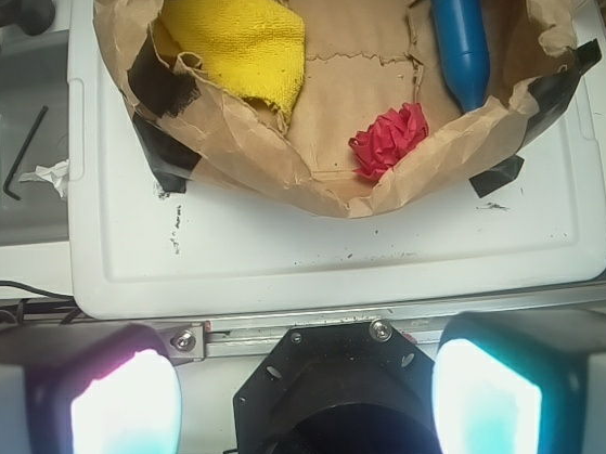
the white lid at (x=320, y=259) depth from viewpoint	0.255 metres
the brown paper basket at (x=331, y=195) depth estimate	0.130 metres
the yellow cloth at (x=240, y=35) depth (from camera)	0.243 metres
